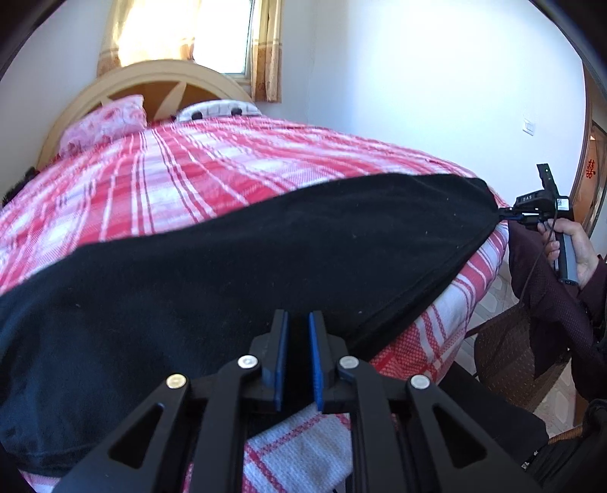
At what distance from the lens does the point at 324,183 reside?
23.6cm

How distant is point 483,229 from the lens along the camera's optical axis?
22.6 cm

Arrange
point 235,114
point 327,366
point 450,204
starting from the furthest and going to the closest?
1. point 235,114
2. point 450,204
3. point 327,366

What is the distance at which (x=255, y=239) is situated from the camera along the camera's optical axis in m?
0.16

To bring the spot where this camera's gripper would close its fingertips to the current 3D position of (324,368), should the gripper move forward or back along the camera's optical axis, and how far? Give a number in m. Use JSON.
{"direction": "back", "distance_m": 0.057}

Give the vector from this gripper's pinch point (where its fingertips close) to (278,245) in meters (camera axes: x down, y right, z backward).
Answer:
(-0.043, -0.012, -0.026)

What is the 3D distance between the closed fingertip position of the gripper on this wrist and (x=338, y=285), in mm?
33

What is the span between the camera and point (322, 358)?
7.8 cm

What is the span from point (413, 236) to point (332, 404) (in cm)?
16.9

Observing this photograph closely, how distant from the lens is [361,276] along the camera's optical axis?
0.478ft

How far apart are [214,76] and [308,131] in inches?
47.86

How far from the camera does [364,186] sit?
0.24 metres

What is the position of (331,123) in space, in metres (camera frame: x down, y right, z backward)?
(-1.286, 0.333, -1.913)

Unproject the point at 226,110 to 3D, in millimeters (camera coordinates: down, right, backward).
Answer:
(-952, -451, -1216)

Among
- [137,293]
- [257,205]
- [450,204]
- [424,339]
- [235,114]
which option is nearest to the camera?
[137,293]

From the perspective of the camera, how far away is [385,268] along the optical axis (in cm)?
15.4

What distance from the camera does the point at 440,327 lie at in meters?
0.14

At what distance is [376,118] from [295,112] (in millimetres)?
811

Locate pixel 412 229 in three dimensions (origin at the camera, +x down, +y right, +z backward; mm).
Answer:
(-27, 108, -196)

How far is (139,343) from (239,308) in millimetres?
59

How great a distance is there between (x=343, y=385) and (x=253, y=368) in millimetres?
31

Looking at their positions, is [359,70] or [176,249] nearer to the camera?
[176,249]

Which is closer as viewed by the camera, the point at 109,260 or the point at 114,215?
the point at 109,260

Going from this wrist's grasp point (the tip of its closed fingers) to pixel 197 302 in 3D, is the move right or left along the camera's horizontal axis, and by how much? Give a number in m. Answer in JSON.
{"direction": "left", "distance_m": 0.054}

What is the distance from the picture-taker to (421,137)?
4.460 ft

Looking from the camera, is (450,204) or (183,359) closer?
(183,359)

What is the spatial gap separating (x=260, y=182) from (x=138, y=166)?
287mm
